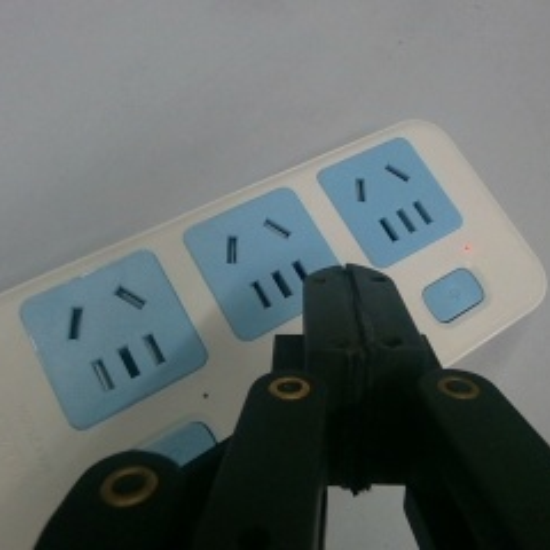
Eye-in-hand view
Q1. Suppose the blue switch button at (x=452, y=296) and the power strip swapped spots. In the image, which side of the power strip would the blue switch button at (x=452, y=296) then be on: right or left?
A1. Left.

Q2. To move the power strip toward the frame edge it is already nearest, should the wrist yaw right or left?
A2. Right.

